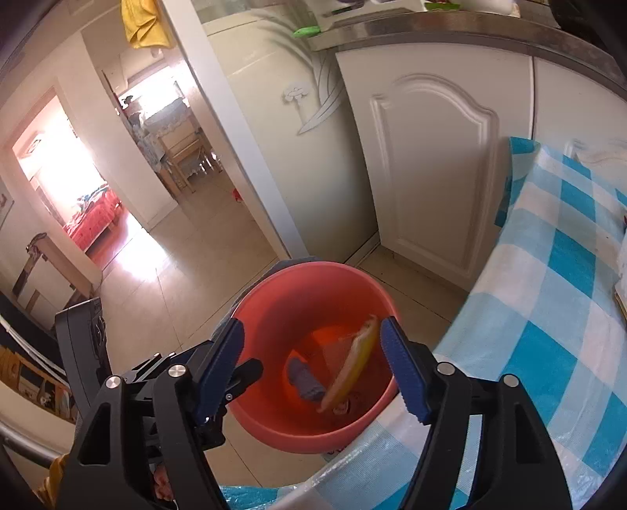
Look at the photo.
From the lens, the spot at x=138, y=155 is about 5.3 ft away.
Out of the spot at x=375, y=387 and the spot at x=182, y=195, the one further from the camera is the spot at x=182, y=195.
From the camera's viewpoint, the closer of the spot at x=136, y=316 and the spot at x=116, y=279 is the spot at x=136, y=316.
